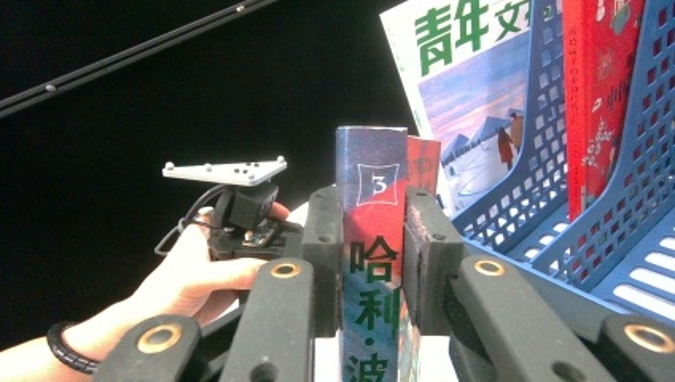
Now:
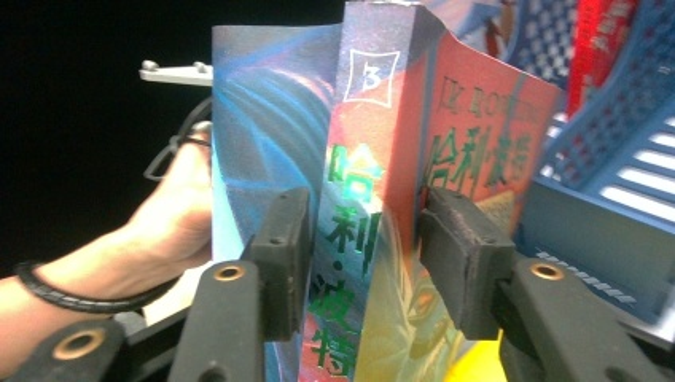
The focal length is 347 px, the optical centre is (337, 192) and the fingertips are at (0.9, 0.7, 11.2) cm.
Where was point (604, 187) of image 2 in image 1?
[617, 287]
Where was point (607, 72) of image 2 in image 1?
[604, 183]
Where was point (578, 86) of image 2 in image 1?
[577, 195]
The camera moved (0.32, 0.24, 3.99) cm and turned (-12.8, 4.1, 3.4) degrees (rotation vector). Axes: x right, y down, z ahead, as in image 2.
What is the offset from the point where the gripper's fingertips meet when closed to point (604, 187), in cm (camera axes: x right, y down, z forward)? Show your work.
Match in image 1: (617, 287)
Lens distortion: small
With the camera's turn undone = (617, 287) rotated by (12.8, -4.1, -3.4) degrees = (573, 190)
Parallax in x = 573 − 604 = -31 px
Pixels from centre = 573 − 337 = 236 px
Depth = (focal length × move right − pixels from centre × move ahead) / parallax = (347 × 0.32 − 236 × 3.99) / (-31) = (111.04 − 941.64) / (-31) = -830.6 / (-31) = 26.8 cm
Right of the camera ≈ 20.8 cm
Down from the camera ≈ -0.4 cm
From the fingertips = (right, down, depth) − fingertips = (20.8, -0.4, 26.8) − (0.9, 0.7, 11.2) = (19.9, -1.1, 15.6) cm
Between the fingers? no
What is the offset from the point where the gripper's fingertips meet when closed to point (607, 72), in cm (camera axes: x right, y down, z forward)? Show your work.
Match in image 1: (604, 183)
Lens distortion: small
With the camera's turn undone = (604, 183) rotated by (12.8, -4.1, -3.4) degrees = (572, 91)
Parallax in x = 572 − 607 = -35 px
Pixels from centre = 572 − 337 = 235 px
Depth = (focal length × move right − pixels from centre × move ahead) / parallax = (347 × 0.32 − 235 × 3.99) / (-35) = (111.04 − 937.65) / (-35) = -826.61 / (-35) = 23.6 cm
Right of the camera ≈ 18.6 cm
Down from the camera ≈ -8.2 cm
From the fingertips = (right, down, depth) − fingertips = (18.6, -8.2, 23.6) − (0.9, 0.7, 11.2) = (17.7, -8.9, 12.4) cm
Between the fingers? no
